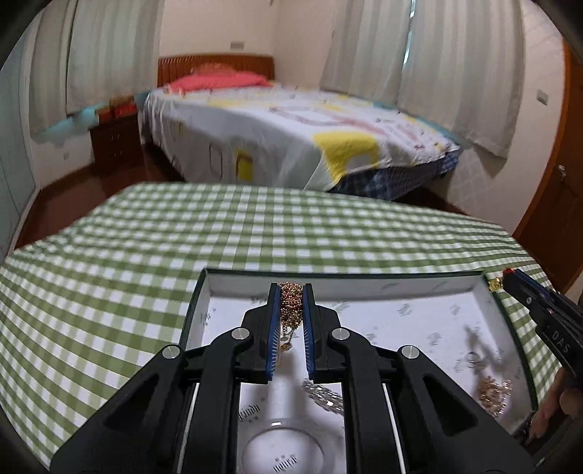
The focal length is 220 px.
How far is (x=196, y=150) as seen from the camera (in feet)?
2.58

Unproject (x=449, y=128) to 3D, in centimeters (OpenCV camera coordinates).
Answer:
(106.4, -72.5, 111.2)

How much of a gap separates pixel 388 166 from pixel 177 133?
37.96 inches

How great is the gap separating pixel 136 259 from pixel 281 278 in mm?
178

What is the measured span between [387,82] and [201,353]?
1878 millimetres

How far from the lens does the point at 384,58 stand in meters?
1.21

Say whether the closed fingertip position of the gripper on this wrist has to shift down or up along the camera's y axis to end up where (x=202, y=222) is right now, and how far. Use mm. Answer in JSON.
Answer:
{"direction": "up", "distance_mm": 53}

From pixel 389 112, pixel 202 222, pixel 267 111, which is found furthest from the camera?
pixel 389 112

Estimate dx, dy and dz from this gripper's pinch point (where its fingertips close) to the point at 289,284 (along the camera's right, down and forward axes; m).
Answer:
(-0.002, -0.006, 0.003)

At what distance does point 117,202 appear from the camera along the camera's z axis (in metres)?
0.33

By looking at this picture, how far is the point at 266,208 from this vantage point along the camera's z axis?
1.157 feet

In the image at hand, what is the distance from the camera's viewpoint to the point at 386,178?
58.6cm

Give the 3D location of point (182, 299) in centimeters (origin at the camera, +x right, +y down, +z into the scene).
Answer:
(-10.6, 6.1, 19.3)

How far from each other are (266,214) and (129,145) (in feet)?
6.00

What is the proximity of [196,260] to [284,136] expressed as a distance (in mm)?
320

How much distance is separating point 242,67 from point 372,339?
2691 millimetres

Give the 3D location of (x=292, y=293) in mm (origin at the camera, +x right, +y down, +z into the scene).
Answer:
(0, 34, 130)

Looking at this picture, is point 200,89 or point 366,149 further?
point 200,89

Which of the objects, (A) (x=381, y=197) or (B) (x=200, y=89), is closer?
(A) (x=381, y=197)

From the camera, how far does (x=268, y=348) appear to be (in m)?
0.07

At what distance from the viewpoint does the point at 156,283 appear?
20.0cm

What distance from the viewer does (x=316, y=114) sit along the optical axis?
0.61m

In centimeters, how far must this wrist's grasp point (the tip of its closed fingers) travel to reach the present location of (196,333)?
8.8

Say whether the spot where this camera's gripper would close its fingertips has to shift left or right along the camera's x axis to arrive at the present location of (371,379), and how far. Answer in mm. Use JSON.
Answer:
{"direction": "right", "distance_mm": 22}

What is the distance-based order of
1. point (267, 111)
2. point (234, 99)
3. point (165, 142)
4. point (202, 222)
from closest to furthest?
point (202, 222), point (267, 111), point (234, 99), point (165, 142)

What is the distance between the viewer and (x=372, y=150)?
1.636 ft

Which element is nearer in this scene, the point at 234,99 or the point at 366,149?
the point at 366,149
